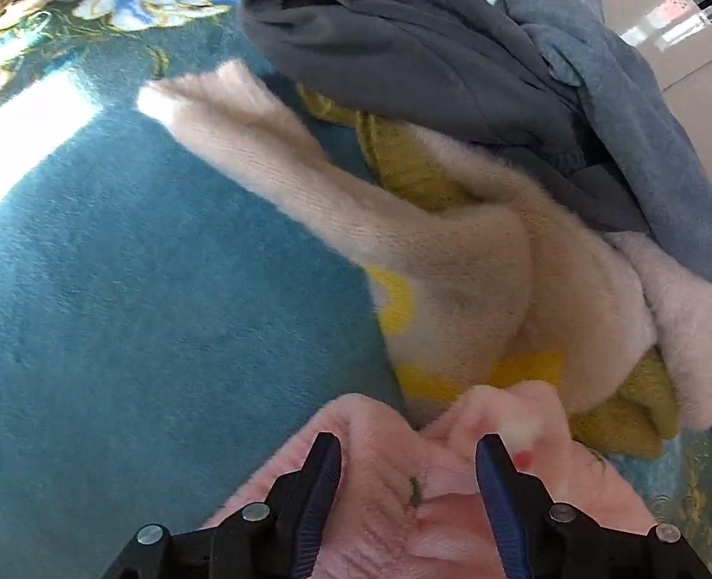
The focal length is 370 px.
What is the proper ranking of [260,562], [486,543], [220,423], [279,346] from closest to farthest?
[260,562] → [486,543] → [220,423] → [279,346]

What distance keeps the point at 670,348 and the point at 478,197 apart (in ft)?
0.584

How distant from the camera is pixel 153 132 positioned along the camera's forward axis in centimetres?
17.3

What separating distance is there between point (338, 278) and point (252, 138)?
0.082 metres

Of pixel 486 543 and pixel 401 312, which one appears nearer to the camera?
pixel 486 543

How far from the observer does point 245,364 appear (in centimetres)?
14.8

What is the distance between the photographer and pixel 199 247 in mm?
160

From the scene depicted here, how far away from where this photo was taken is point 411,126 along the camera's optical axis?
19.7cm

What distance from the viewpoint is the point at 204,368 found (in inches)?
5.53

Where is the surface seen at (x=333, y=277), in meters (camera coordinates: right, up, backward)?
(-0.011, 0.006, -0.183)

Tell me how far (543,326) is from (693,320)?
0.128m

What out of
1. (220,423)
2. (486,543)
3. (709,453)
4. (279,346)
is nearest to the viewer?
(486,543)

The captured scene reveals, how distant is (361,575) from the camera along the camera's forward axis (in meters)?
0.085

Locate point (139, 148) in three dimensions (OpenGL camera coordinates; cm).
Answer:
(-11.8, 8.0, -16.5)

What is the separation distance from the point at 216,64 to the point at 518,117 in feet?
0.653

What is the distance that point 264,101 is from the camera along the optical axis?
7.07 inches

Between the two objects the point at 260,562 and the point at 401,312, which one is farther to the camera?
the point at 401,312

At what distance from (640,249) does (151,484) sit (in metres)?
0.288

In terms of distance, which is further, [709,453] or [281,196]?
[709,453]

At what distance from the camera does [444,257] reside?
0.115 m

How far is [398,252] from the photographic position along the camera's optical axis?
0.381 ft

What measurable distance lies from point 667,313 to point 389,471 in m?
0.214

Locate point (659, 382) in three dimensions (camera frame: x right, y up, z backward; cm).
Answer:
(23.7, -6.5, -21.1)
